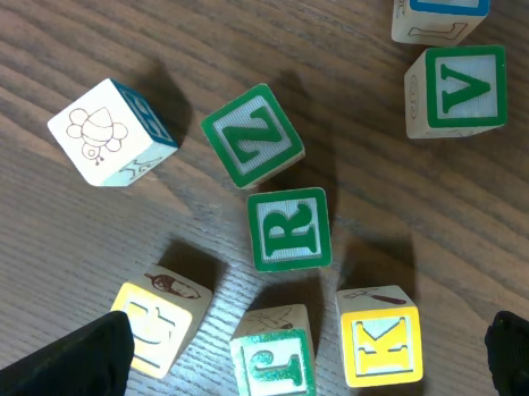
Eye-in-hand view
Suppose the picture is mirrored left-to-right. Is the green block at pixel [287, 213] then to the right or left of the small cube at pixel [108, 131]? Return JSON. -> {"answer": "left"}
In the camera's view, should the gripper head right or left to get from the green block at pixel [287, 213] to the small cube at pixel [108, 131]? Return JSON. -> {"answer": "left"}
